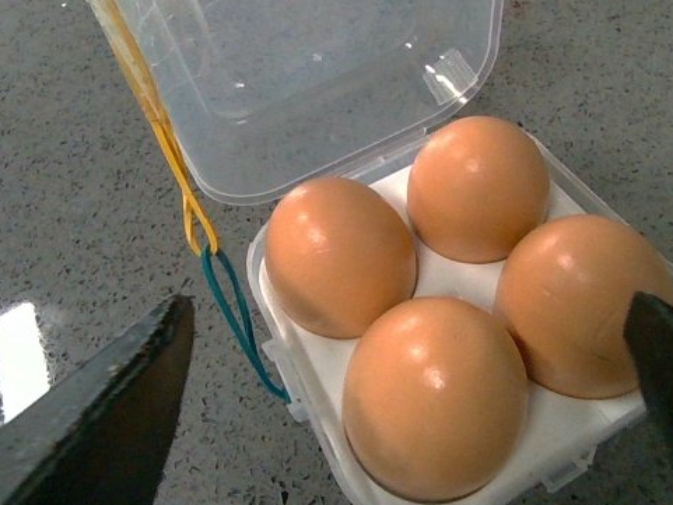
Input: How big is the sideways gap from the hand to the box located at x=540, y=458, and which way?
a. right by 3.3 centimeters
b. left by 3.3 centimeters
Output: a. right by 3.3 centimeters
